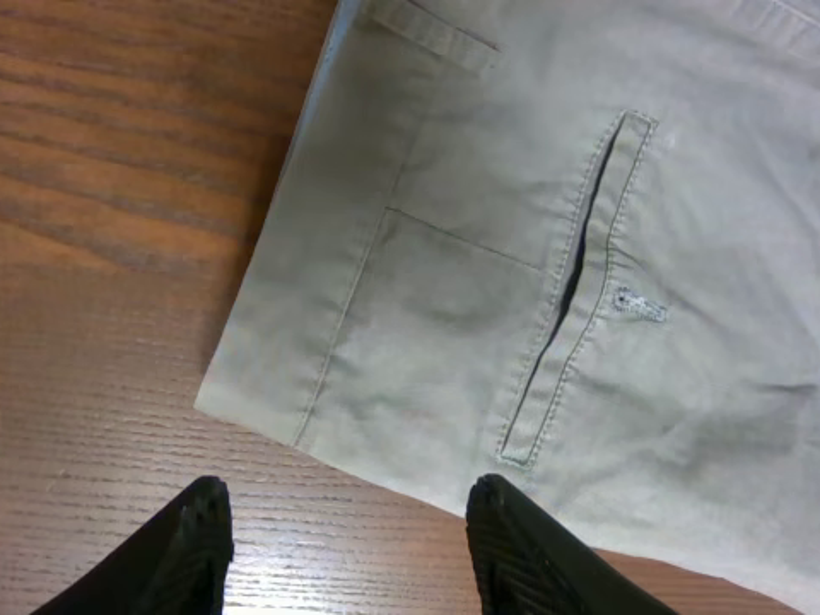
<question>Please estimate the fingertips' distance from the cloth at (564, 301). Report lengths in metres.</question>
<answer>I'd put it at 0.155 meters.</answer>
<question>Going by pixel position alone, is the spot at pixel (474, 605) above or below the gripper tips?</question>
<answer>The spot at pixel (474, 605) appears below the gripper tips in the picture.</answer>
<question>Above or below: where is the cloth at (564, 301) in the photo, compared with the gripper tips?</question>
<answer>In the photo, the cloth at (564, 301) is above the gripper tips.</answer>
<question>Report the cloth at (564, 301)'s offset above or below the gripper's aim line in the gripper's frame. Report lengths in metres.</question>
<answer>It's 0.022 meters down in the gripper's frame.</answer>
